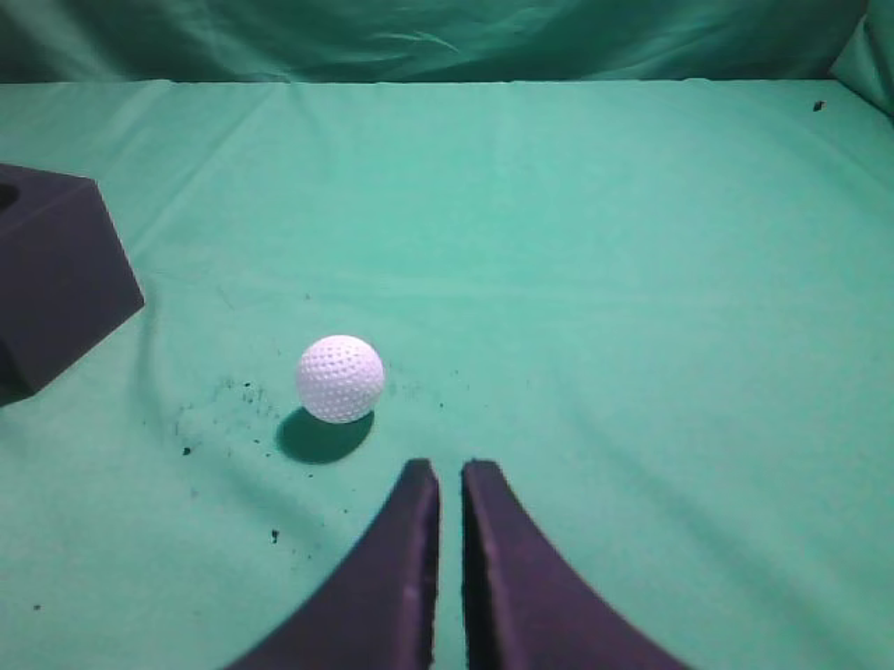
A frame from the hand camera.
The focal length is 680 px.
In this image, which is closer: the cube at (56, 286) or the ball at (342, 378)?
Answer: the ball
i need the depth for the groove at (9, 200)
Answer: 344 mm
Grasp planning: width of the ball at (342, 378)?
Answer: 38 mm
